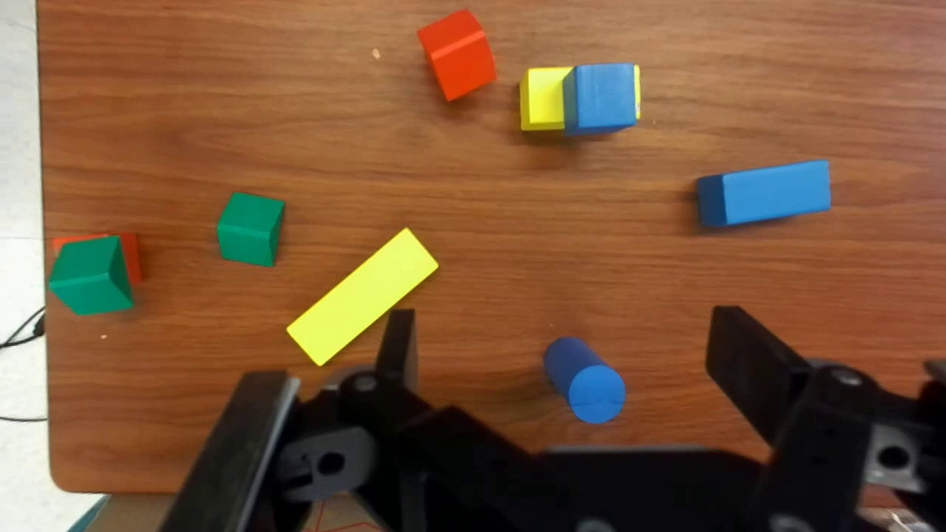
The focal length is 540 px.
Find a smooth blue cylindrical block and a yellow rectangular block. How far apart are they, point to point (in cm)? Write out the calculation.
Smooth blue cylindrical block: at (586, 381), depth ≈ 29.0 cm
Yellow rectangular block: at (543, 97), depth ≈ 29.7 cm
Offset in the image plane ≈ 15.6 cm
Depth offset = 29.7 - 29.0 = 0.7 cm
Total distance = √(offset in the image plane² + depth offset²) = √(15.6² + 0.7²) = 15.6 cm
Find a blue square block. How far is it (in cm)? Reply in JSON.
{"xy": [606, 97], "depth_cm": 26.8}
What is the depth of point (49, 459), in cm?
33.4
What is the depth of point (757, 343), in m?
0.14
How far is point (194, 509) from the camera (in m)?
0.08
